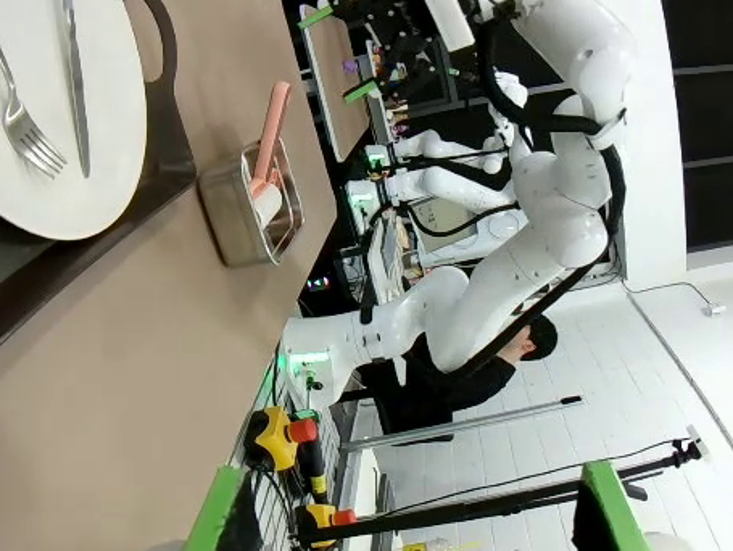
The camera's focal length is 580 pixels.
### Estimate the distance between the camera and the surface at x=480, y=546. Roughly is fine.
293 cm

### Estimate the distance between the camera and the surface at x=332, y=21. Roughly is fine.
255 cm

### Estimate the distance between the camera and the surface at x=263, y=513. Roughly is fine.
86 cm

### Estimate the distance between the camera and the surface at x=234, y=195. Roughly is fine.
56 cm

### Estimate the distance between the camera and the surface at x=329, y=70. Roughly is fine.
223 cm

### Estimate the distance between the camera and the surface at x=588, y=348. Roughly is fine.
434 cm

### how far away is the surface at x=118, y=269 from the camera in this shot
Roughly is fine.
41 cm

